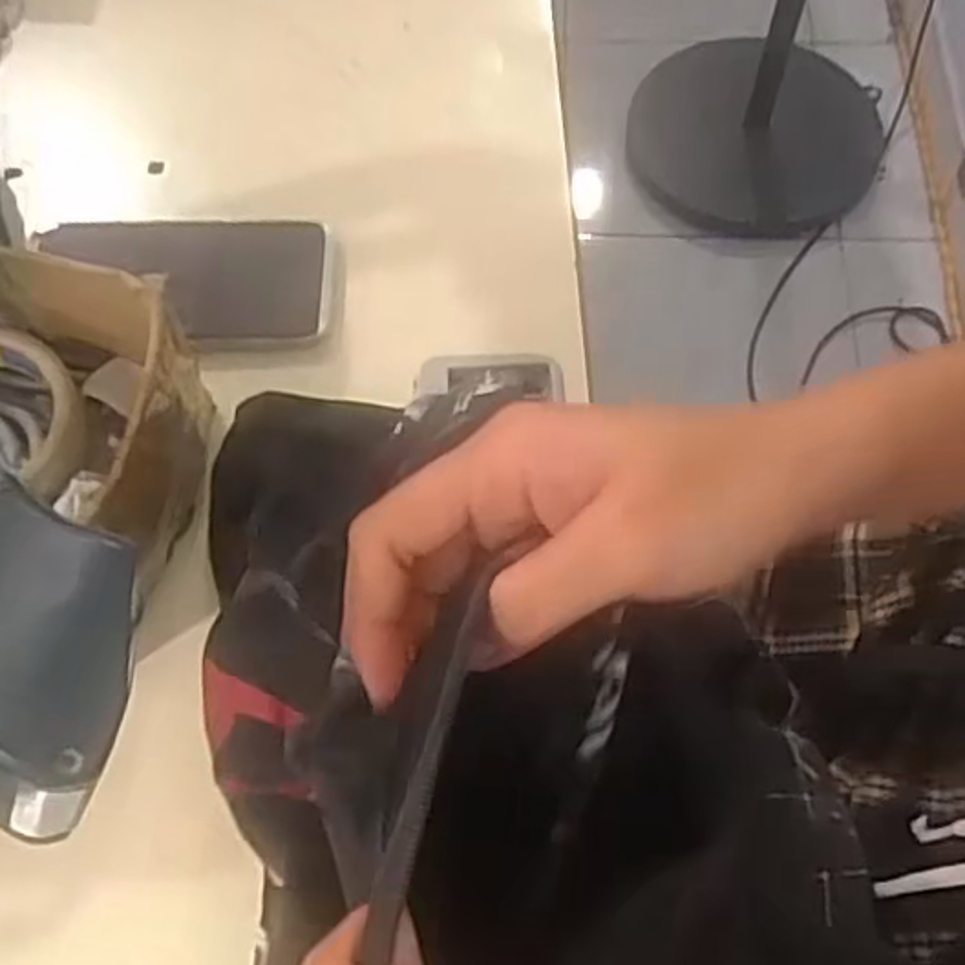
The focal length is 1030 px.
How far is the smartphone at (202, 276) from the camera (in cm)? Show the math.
Opposite edges: (39, 250), (333, 250)
Real span across the view ≈ 15.1 cm
Span in the image = 333 − 39 = 294 px
Depth = focal length × real span ÷ span in the image = 1030 × 15.1 ÷ 294 = 52.9 cm
